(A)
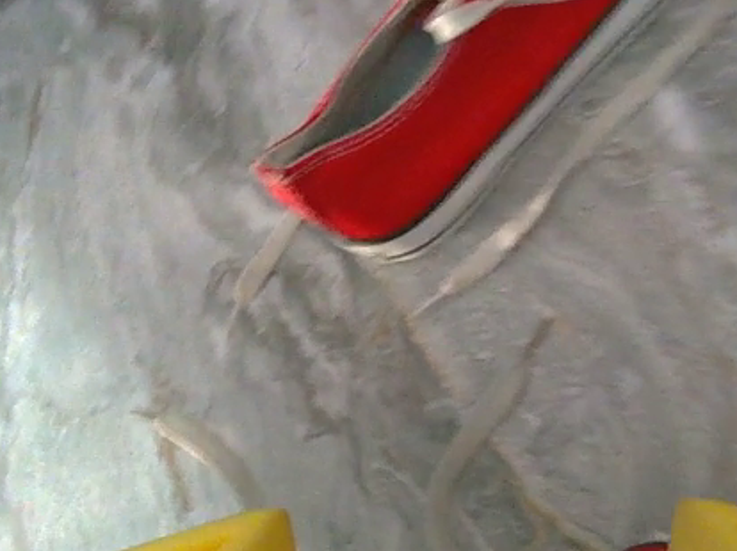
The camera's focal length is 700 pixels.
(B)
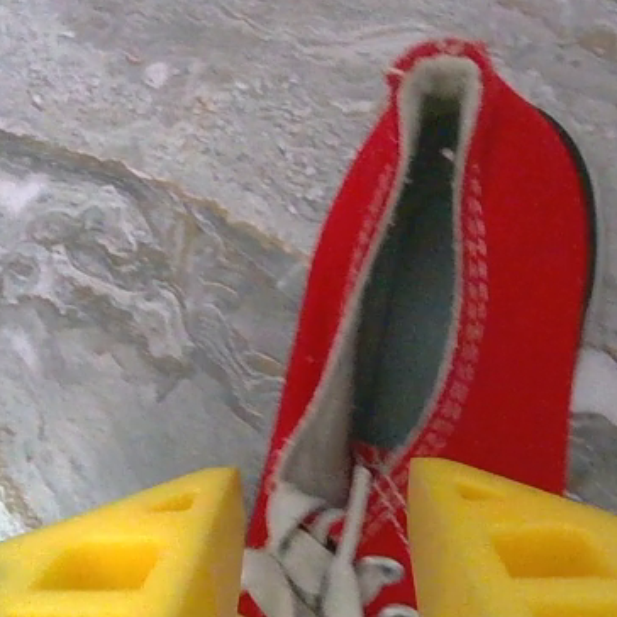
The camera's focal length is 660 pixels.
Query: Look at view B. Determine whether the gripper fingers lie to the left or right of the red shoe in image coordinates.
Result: Left.
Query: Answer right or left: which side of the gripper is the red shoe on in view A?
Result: Right.
